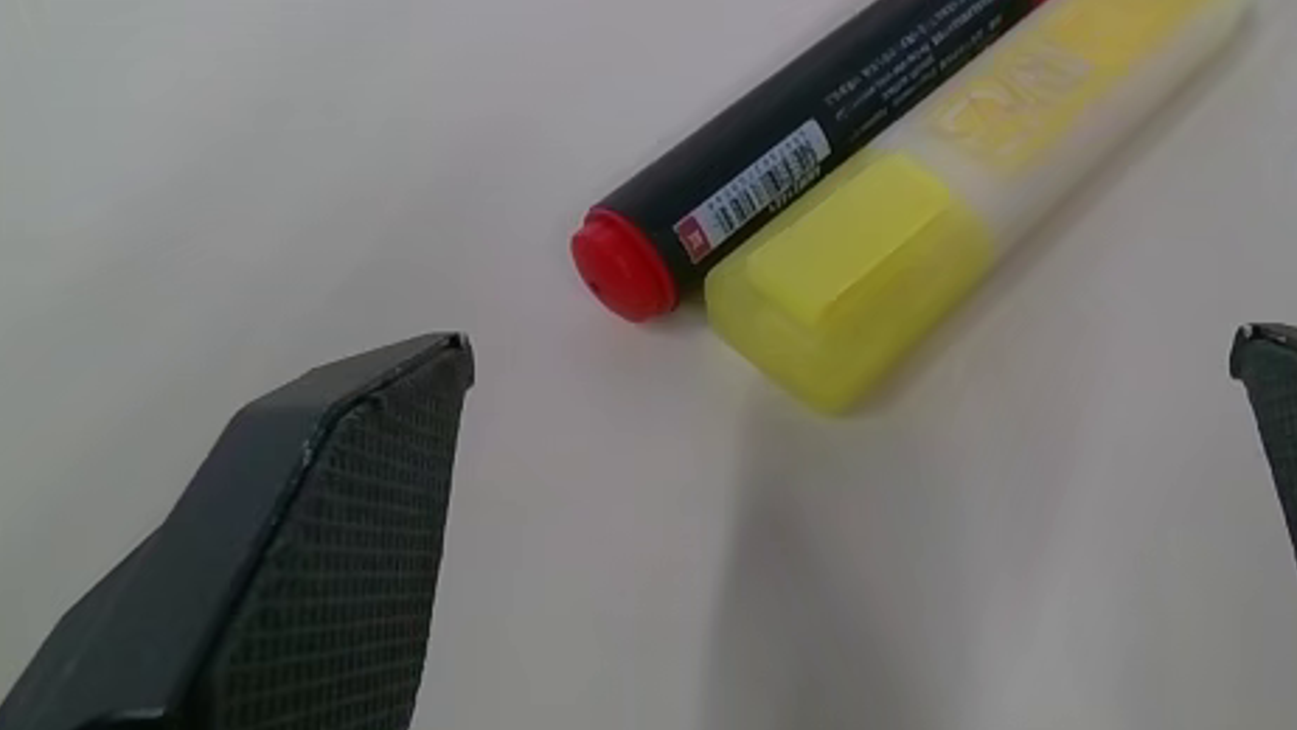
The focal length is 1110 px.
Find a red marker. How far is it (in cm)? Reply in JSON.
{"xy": [652, 237], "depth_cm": 15.5}
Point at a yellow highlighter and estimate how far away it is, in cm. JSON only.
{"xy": [846, 279], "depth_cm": 15.1}
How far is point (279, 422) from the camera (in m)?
0.074
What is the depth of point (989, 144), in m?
0.164
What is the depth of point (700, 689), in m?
0.125
